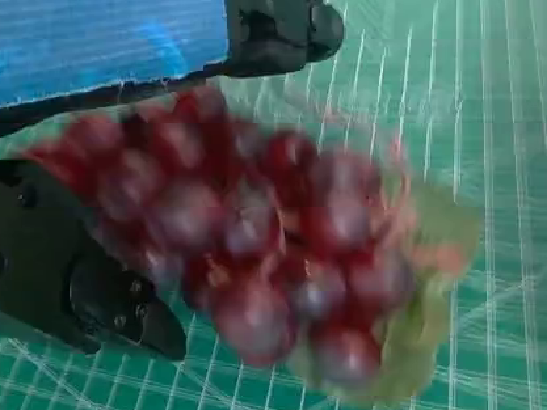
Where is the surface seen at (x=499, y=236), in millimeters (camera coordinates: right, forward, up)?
(69, 166, -9)

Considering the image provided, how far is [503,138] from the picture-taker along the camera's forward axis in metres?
0.187

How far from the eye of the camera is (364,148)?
195 mm

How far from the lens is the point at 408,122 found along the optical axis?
0.199 m

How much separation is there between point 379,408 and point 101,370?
8.5 cm

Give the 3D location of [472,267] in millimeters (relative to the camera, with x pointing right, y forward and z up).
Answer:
(59, 161, -19)

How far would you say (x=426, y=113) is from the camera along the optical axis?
0.200m

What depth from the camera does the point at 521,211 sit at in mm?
169

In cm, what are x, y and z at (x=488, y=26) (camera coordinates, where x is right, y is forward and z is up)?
(9.2, 22.2, 7.6)

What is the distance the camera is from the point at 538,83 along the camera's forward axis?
19.9 centimetres

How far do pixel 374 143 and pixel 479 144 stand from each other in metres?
0.036

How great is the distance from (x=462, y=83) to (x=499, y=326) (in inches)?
3.92

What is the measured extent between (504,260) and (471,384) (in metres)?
0.040

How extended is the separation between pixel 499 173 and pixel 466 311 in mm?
52

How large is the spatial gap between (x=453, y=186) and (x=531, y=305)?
0.045m

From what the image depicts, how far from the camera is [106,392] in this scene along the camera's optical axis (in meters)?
0.158

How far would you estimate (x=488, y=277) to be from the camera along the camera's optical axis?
0.159 meters

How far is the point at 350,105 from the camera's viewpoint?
209 millimetres
